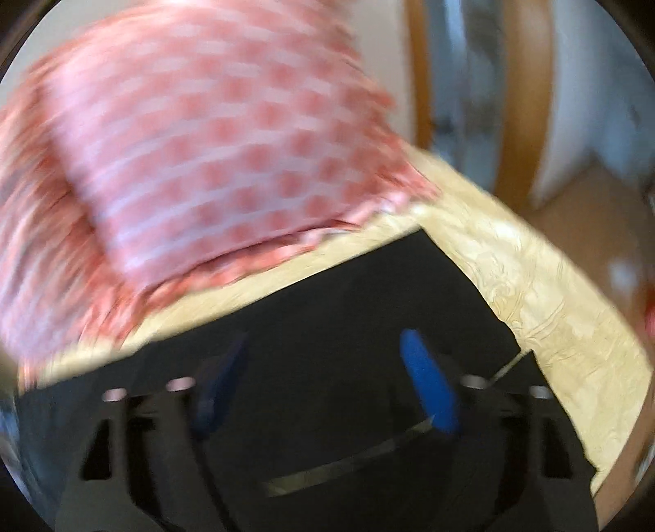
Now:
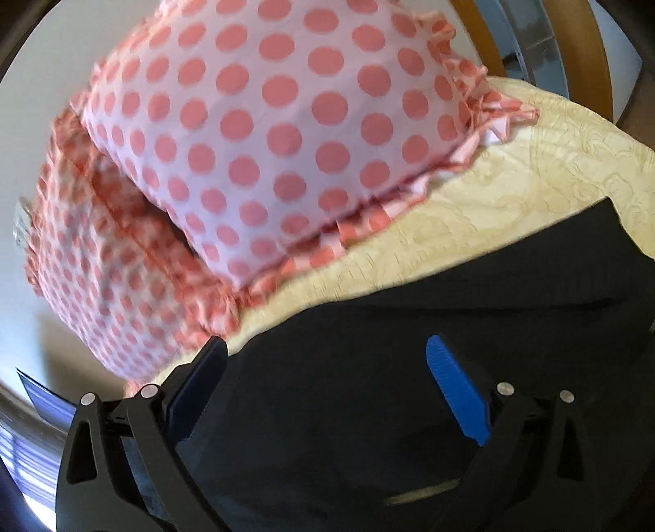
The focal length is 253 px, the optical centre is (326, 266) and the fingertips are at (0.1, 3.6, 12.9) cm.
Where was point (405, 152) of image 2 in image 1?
[309, 207]
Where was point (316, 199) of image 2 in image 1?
[225, 230]
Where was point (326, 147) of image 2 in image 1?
[245, 189]
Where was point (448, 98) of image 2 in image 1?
[360, 168]
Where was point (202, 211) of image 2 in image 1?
[125, 216]
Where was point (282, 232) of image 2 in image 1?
[191, 251]
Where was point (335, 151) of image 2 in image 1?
[252, 194]
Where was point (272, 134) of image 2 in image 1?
[206, 167]
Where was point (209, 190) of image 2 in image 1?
[138, 200]
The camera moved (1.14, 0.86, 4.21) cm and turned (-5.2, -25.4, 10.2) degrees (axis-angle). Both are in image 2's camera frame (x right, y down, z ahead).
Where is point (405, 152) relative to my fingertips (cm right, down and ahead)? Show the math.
In image 1: (309, 207)
Lens distortion: too large to triangulate
Depth by eye ≈ 19.7 cm
Right of the camera ≈ 6.9 cm
Down from the camera ≈ -9.9 cm
Offset = (right, down, depth) - fingertips = (6.9, -9.9, 19.7) - (0.1, 3.6, 12.9) = (6.8, -13.5, 6.8) cm
Between the fingers? no
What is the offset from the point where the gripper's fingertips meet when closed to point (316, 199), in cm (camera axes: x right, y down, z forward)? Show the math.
In image 1: (225, 230)
Lens distortion: too large to triangulate
Depth by eye ≈ 21.9 cm
Right of the camera = (x - centre x) × depth / focal length = (316 - 326) × 21.9 / 253 = -0.9 cm
Down from the camera = (y - centre y) × depth / focal length = (199 - 266) × 21.9 / 253 = -5.8 cm
Offset = (right, down, depth) - fingertips = (-0.9, -5.8, 21.9) - (0.1, 3.6, 12.9) = (-1.0, -9.4, 9.0) cm
Between the fingers? no
